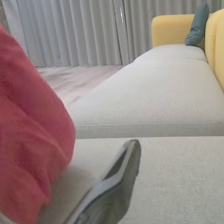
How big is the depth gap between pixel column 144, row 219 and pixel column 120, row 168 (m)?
0.165
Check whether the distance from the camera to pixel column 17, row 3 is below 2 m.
No.
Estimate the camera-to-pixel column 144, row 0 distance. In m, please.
3.635
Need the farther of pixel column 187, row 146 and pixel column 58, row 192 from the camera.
pixel column 187, row 146
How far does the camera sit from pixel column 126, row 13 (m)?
3.773
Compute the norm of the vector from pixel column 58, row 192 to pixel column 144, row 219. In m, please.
0.130
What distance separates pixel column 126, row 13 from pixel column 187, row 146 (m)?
3.694
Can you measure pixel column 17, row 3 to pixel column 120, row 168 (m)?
4.531
